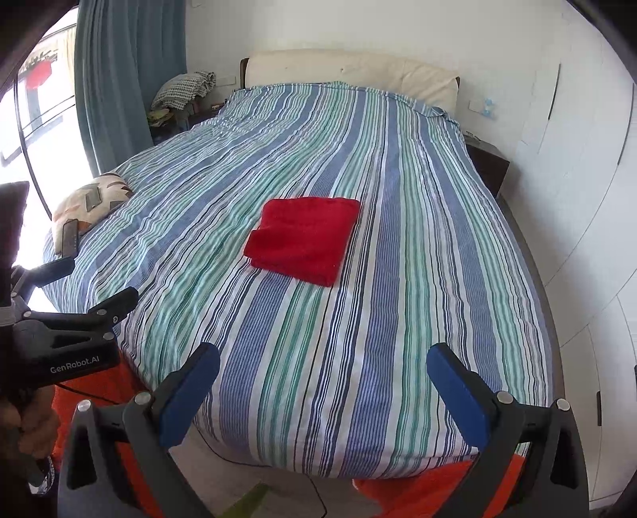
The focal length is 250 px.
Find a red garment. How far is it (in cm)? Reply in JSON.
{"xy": [305, 239], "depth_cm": 49.4}
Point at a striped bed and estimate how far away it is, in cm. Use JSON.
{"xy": [418, 279], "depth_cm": 46.3}
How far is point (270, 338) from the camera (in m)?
0.38
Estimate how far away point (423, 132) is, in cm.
114.9
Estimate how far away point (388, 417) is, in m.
0.29
